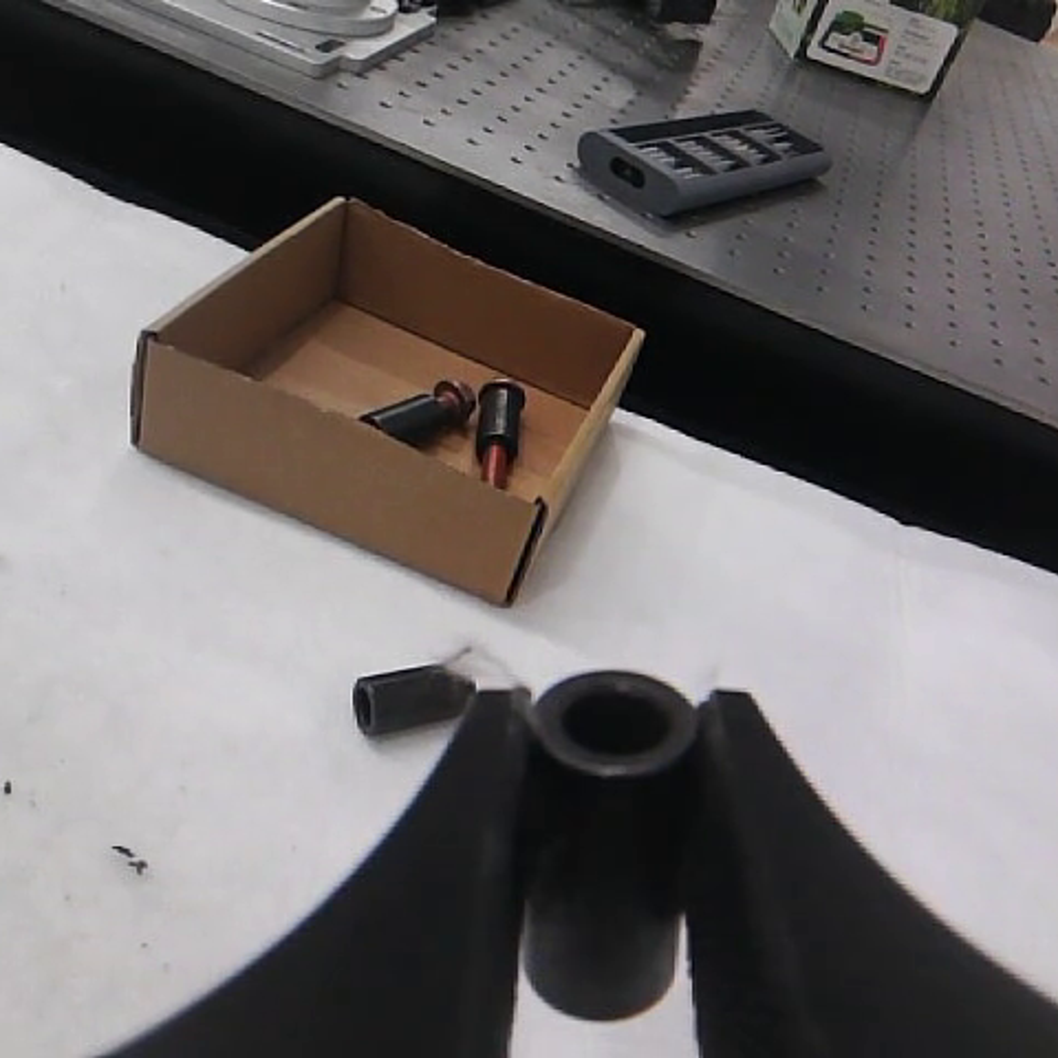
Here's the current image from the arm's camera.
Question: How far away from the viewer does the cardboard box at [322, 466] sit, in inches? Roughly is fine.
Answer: Around 15 inches

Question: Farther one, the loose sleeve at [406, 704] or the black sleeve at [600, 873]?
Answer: The loose sleeve

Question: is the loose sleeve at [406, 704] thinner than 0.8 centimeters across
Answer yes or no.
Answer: No

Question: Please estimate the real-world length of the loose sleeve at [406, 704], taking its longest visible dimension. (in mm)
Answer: Around 38 millimeters

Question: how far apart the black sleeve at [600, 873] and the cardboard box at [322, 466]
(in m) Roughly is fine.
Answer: Around 0.29 meters

